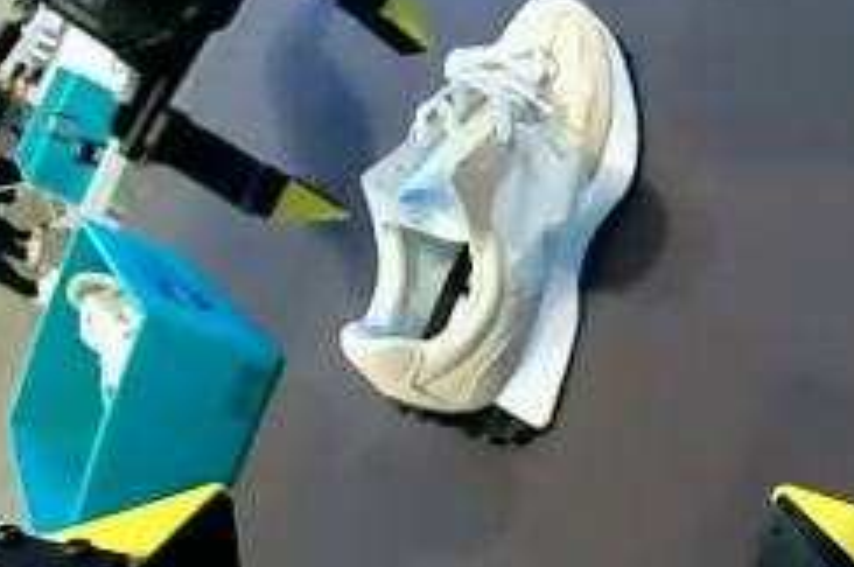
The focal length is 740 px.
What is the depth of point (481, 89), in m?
0.419
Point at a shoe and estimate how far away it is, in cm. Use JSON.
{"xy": [498, 187], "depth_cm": 39.3}
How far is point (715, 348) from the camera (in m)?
0.373
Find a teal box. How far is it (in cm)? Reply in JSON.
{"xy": [78, 106], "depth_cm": 149.4}
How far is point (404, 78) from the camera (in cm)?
67.4
